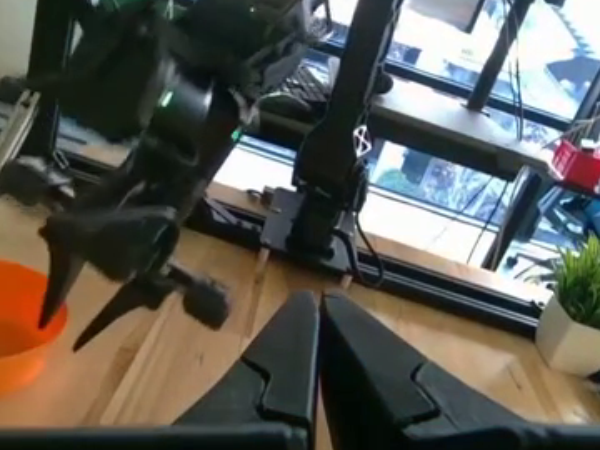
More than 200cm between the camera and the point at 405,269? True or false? false
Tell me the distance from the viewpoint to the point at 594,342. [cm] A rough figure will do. 63cm
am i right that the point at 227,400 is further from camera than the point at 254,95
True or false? false
